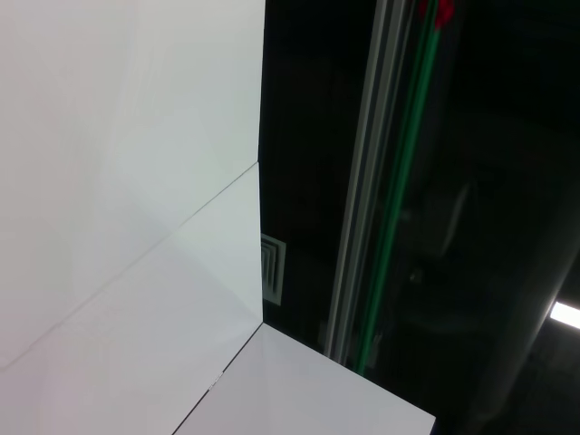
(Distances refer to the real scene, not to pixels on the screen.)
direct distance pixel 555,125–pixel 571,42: 0.33 meters.
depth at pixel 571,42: 2.11 meters.
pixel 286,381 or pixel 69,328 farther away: Pixel 286,381.
